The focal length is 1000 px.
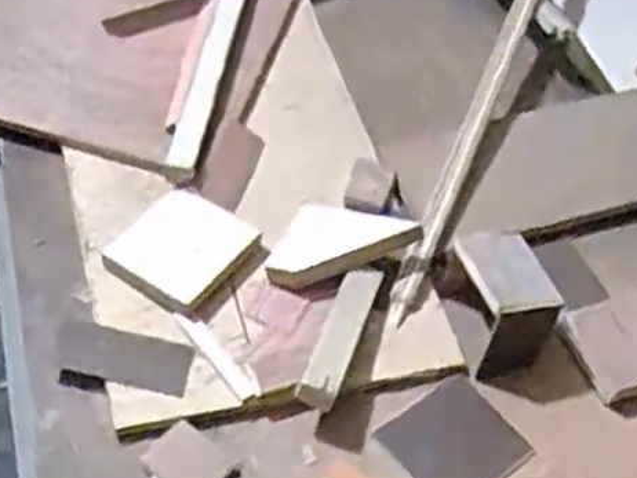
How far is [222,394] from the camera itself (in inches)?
22.76

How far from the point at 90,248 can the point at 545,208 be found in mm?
309

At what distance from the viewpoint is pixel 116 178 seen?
0.669 meters

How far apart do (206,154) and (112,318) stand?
0.131 metres

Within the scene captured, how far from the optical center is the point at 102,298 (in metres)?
0.612

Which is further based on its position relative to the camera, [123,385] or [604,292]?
[604,292]

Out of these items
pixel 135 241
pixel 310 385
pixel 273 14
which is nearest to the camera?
pixel 310 385

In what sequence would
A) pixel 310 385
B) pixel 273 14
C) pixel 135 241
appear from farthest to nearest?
1. pixel 273 14
2. pixel 135 241
3. pixel 310 385

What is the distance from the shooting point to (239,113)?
70.8cm

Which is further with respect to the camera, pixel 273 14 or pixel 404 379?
pixel 273 14

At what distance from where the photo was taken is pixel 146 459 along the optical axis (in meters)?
0.555

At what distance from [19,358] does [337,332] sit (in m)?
0.193

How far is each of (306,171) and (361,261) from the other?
7.9cm

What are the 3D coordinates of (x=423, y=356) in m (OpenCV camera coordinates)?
(0.064, 0.072, 0.620)

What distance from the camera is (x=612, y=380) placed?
2.056 feet

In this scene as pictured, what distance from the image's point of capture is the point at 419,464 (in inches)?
23.03

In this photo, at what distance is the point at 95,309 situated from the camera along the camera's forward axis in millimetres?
609

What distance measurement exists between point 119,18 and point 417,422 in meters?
0.374

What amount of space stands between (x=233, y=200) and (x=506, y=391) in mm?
215

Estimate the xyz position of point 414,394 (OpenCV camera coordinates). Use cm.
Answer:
(5.7, 9.4, 60.9)

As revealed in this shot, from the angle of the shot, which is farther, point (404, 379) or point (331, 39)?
point (331, 39)

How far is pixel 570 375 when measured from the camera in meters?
0.624

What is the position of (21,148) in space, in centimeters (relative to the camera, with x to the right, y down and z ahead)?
(-20.9, -6.4, 69.5)
